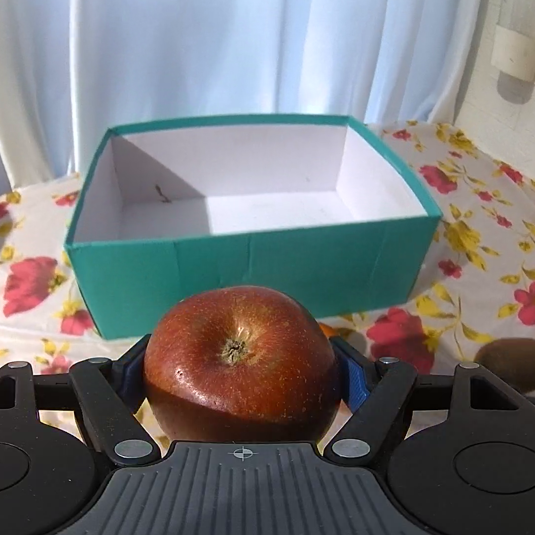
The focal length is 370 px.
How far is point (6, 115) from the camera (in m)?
0.38
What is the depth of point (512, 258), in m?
0.39
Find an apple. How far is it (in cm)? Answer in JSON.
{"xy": [239, 364], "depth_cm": 9.7}
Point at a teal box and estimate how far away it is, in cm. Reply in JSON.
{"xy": [302, 206], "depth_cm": 45.2}
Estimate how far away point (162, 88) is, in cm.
47.8
